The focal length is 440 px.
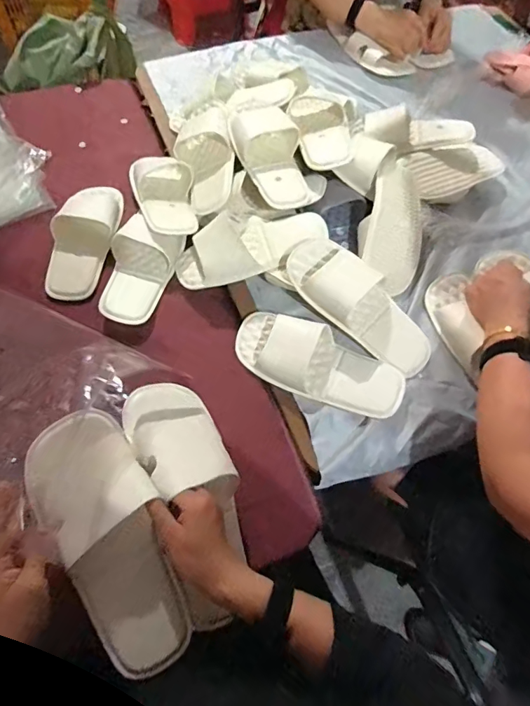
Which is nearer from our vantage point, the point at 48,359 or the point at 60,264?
the point at 48,359

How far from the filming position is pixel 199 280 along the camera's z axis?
666 millimetres

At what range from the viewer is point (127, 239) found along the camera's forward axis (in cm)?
69.0

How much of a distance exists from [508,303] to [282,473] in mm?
380

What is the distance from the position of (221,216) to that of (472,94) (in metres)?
0.623

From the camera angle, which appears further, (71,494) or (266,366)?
(266,366)

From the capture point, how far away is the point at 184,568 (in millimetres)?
409

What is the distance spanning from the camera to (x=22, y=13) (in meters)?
1.641

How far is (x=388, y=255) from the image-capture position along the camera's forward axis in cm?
67.2

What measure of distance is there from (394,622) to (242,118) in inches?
43.11

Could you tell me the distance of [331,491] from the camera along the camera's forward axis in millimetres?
1136

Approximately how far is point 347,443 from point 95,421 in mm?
320

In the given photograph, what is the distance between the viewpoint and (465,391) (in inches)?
24.42

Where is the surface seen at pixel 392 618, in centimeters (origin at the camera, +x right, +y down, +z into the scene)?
(29.1, 60.8, 100.2)

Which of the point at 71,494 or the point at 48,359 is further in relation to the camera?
the point at 48,359

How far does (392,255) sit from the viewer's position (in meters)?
0.672

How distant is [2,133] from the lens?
31.89 inches

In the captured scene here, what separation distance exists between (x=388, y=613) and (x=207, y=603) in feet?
2.368

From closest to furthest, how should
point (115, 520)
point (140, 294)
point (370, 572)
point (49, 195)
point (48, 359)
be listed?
point (115, 520)
point (48, 359)
point (140, 294)
point (49, 195)
point (370, 572)

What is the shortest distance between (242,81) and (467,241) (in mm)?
554

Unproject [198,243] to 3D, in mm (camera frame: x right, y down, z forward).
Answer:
(-101, -167, 669)

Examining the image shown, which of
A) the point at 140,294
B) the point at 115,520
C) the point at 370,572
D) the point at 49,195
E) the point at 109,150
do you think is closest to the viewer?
the point at 115,520

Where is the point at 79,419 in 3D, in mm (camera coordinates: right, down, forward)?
(-204, 73, 484)
